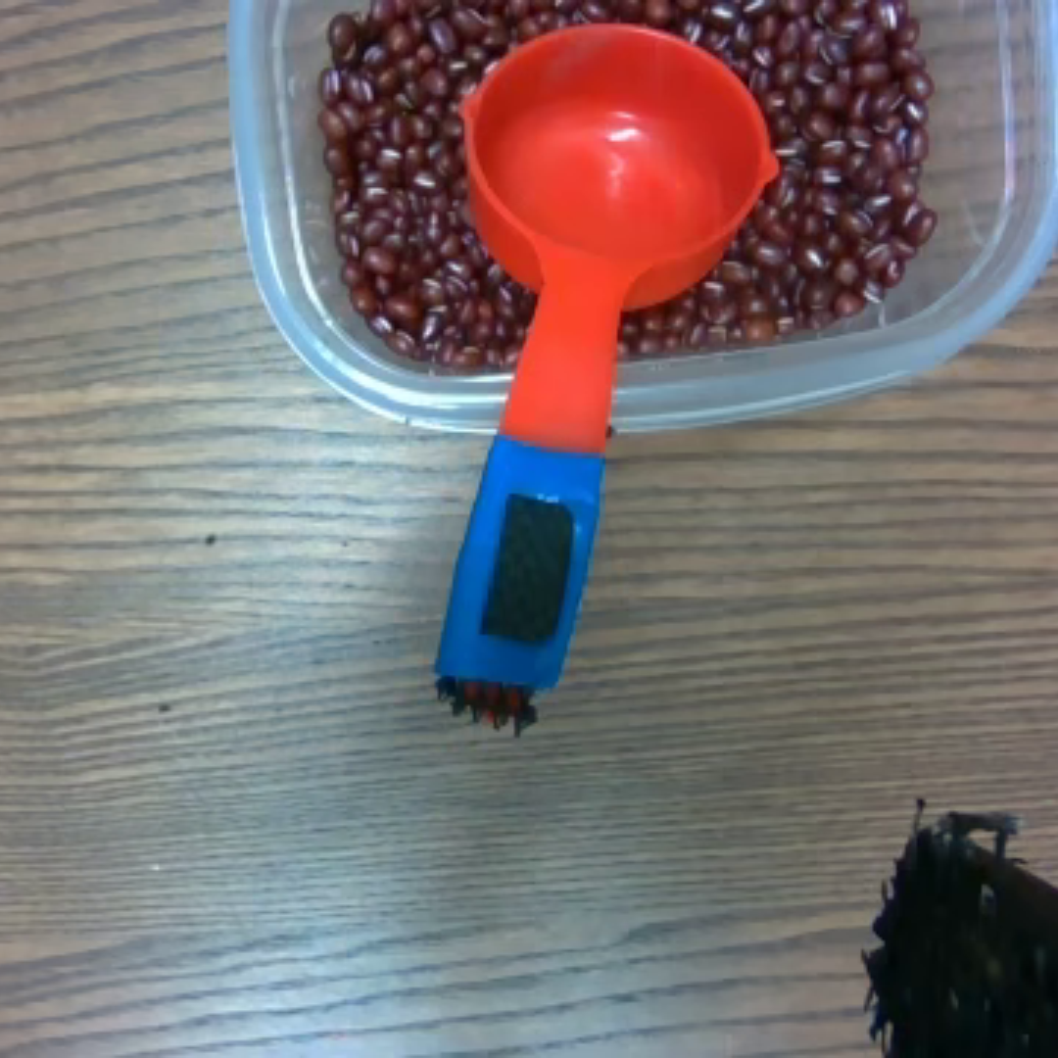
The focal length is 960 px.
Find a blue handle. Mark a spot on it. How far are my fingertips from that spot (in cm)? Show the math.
Where the fingertips would meet: at (431, 875), depth ≈ 9.5 cm
Blue handle: at (542, 474), depth ≈ 17.7 cm
Forward = object depth - fingertip depth = 17.7 - 9.5 = 8.2 cm
Right of the fingertips ≈ 2.0 cm
Down from the fingertips ≈ -4.4 cm
Straight-line distance = √(forward² + right² + down²) = √(8.2² + 2.0² + (-4.4)²) = 9.5 cm
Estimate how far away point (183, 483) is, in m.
0.269
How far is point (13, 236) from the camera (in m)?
0.265
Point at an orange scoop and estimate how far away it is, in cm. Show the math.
Pixel: (621, 157)
Edges: (468, 157), (680, 290)
Size in pixels = √((680 - 468)² + (290 - 157)²) = 250 px
Actual size ≈ 5.5 cm
Distance = focal length × actual size / size in pixels = 960 × 5.5 / 250 = 21.1 cm
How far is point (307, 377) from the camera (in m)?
0.263
